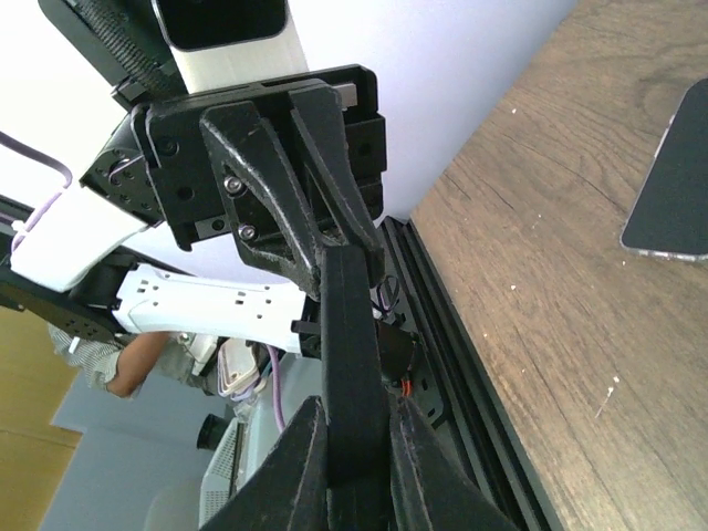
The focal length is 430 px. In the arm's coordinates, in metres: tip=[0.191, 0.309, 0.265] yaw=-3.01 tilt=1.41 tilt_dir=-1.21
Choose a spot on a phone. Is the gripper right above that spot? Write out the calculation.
Phone: at (667, 224)
Spot straight below the gripper: right of the image
Offset right in the image ≈ 0.056 m, after correcting for the viewing angle (in raw pixels, the point is left of the landing spot)
Offset up in the image ≈ 0.206 m
Image right, in the arm's axes = (cos(yaw), sin(yaw)) = (cos(-3.01), sin(-3.01)) = (-0.991, -0.131)
Image up, in the arm's axes = (-sin(yaw), cos(yaw)) = (0.131, -0.991)
Move = offset right × image right + offset up × image up = 0.056 × (-0.991, -0.131) + 0.206 × (0.131, -0.991) = (-0.029, -0.211) m
Goal = tip + move = (0.191, 0.309) + (-0.029, -0.211) = (0.162, 0.098) m
Length of the move = √((-0.029)² + (-0.211)²) = 0.213 m
Lined up (within 0.02 m)? 0.213 ≥ 0.02, so no
